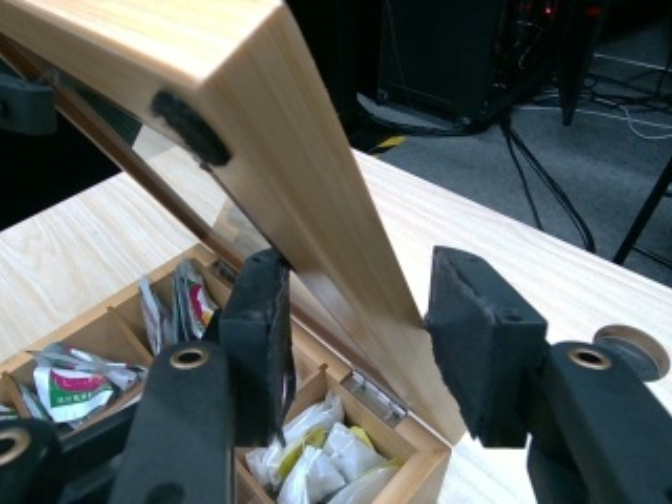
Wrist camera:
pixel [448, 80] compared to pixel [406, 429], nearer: Pixel [406, 429].
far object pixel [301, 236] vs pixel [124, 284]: Pixel [124, 284].
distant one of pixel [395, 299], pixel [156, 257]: Pixel [156, 257].
